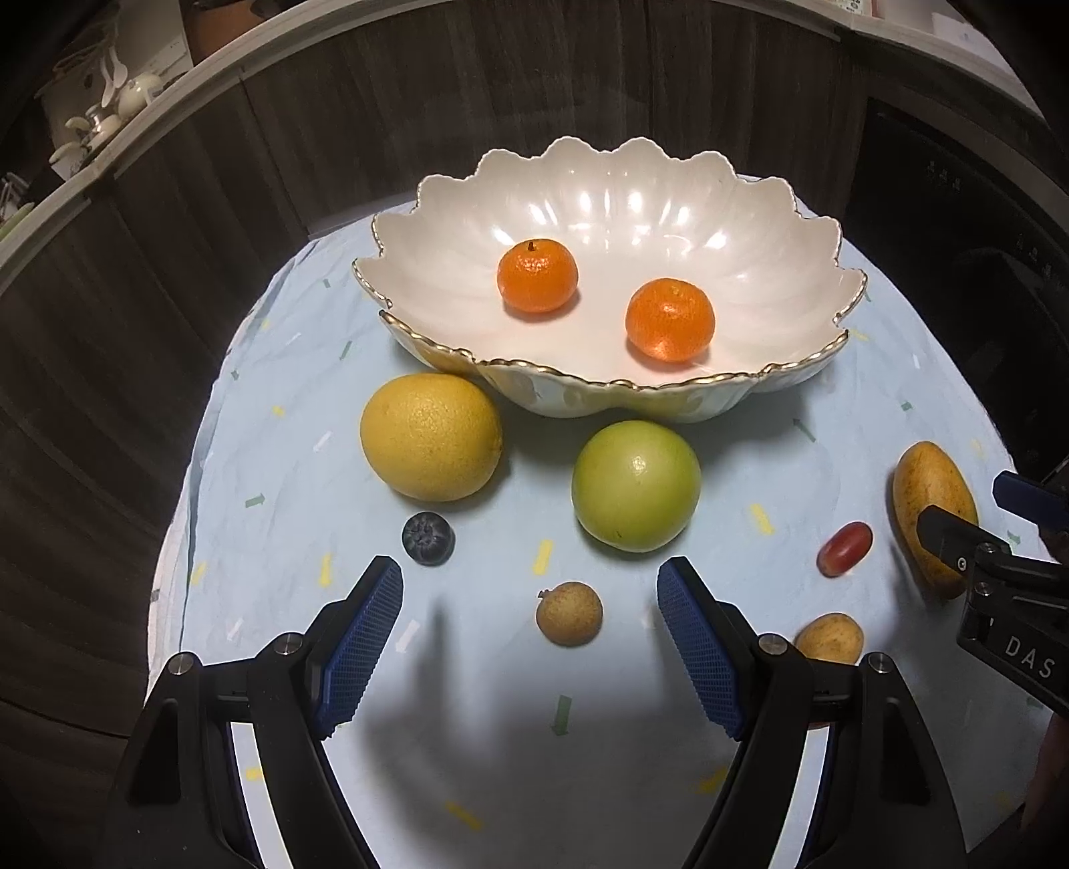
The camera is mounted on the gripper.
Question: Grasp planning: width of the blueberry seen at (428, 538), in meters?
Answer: 0.023 m

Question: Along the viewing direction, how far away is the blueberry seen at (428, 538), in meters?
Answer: 0.160 m

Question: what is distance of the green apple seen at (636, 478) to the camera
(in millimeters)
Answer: 130 mm

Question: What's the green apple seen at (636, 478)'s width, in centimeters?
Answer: 4.5 cm

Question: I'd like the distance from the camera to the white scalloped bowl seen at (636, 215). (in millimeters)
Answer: 275 mm

